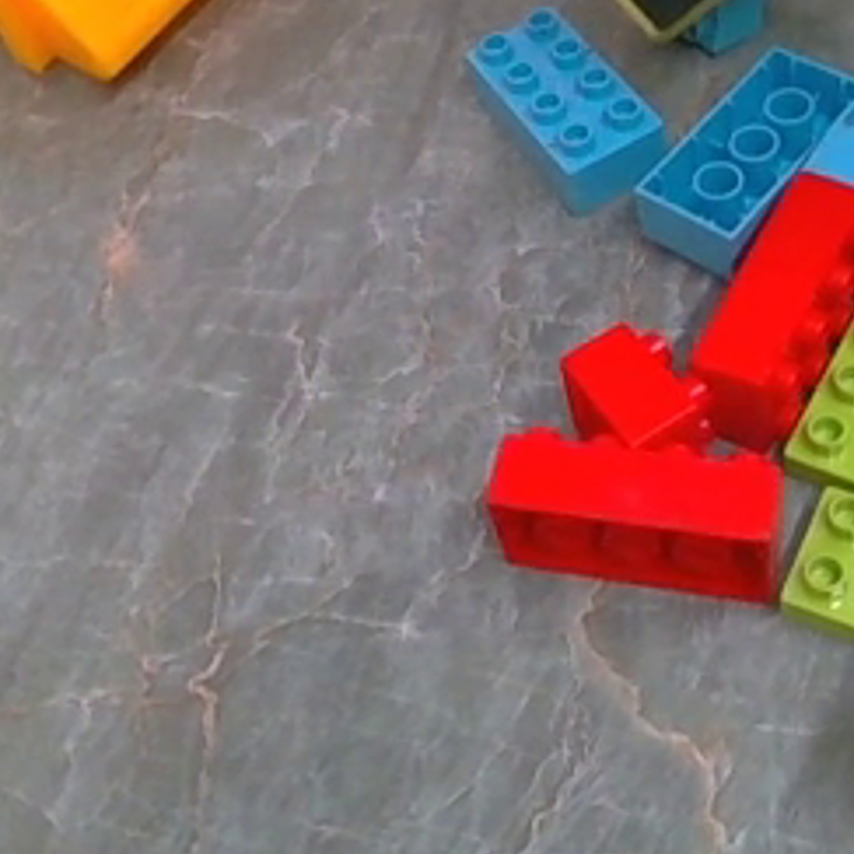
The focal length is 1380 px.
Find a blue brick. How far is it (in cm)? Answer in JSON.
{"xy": [547, 85], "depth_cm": 40.8}
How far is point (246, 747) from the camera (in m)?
0.33
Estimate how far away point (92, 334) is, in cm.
42.1
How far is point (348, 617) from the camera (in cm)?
34.2
